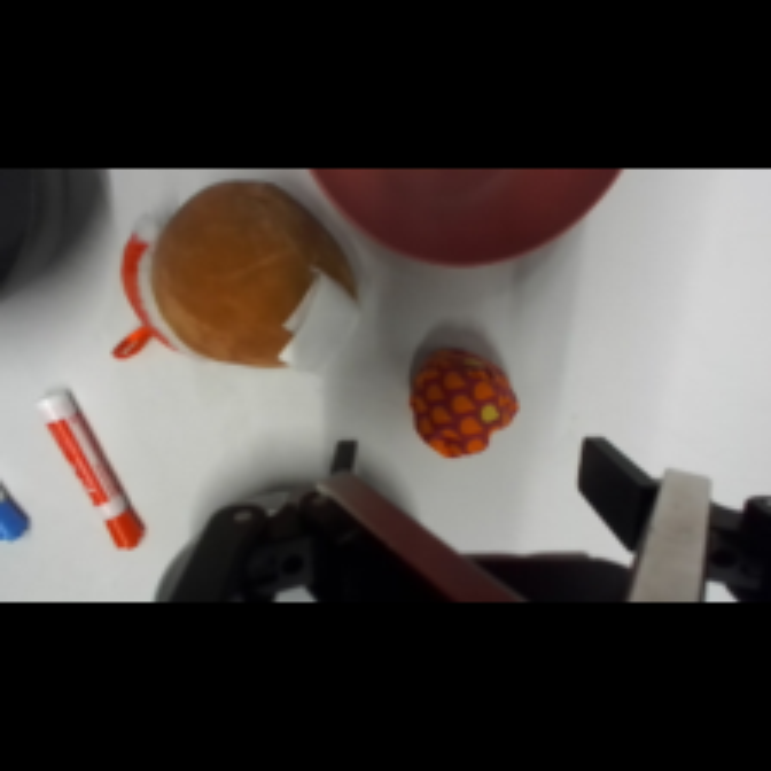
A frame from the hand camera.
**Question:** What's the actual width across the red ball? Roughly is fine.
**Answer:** Approximately 2 inches.

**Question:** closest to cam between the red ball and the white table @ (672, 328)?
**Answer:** It's the red ball.

